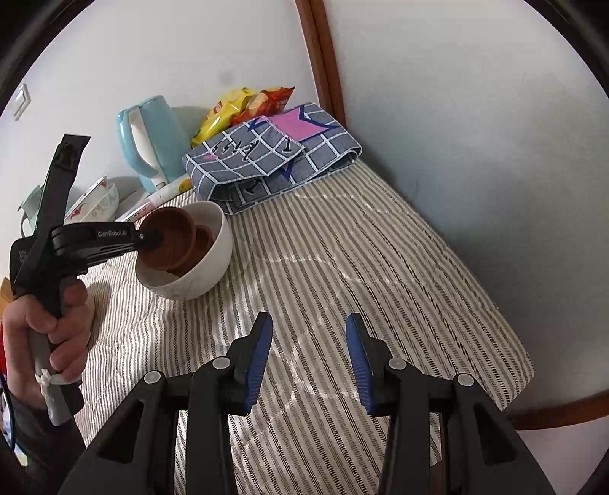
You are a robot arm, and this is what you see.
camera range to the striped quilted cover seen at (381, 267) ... 8.9 inches
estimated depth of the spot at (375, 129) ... 17.9 inches
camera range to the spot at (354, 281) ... 8.8 inches
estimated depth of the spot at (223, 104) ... 15.9 inches
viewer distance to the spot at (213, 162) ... 12.9 inches
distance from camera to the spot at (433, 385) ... 2.6 inches
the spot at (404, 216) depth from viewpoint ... 10.4 inches
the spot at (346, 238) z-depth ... 10.2 inches
